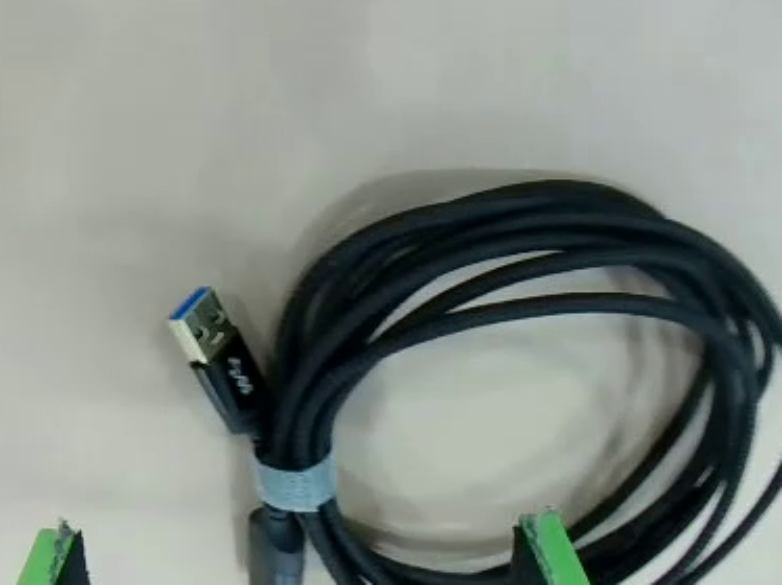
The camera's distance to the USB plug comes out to 16 cm.
